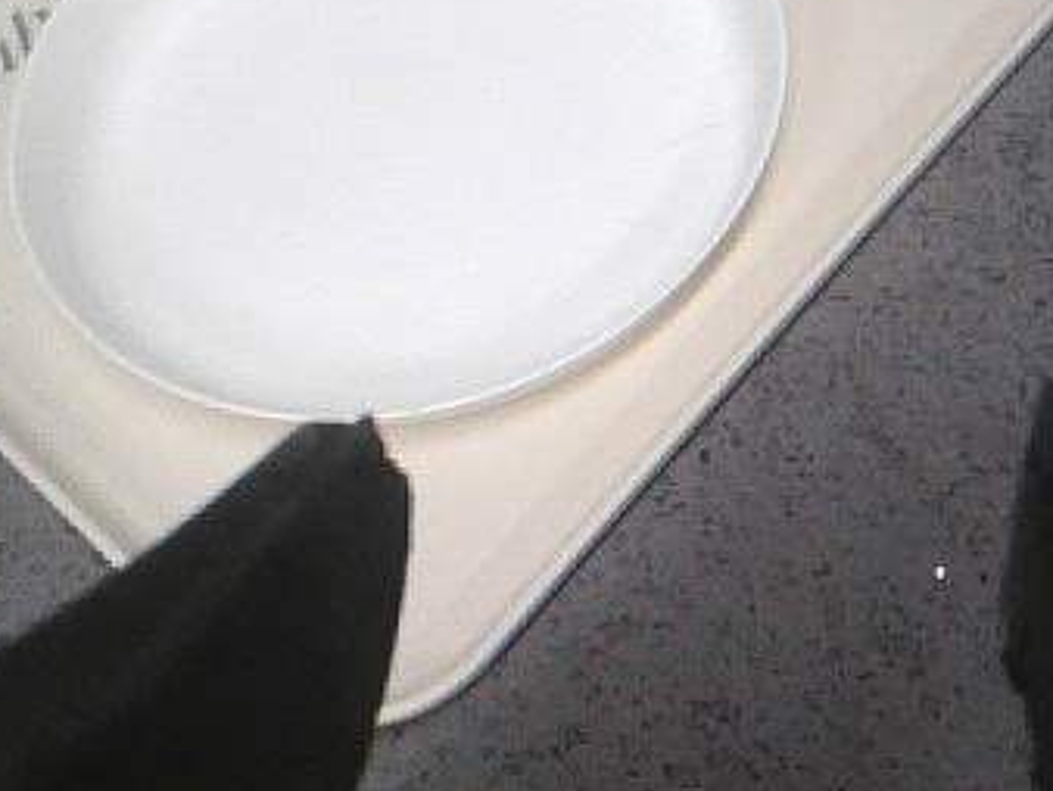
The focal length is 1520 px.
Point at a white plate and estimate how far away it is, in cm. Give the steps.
Location: (403, 104)
Opposite edges: (20, 107), (780, 107)
Apparent size = 780 - 20 = 760 px
Real size ≈ 18.2 cm
Distance = focal length * real size / apparent size = 1520 * 18.2 / 760 = 36.4 cm
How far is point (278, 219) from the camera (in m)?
0.36
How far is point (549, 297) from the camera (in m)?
0.34
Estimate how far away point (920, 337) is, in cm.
33.7
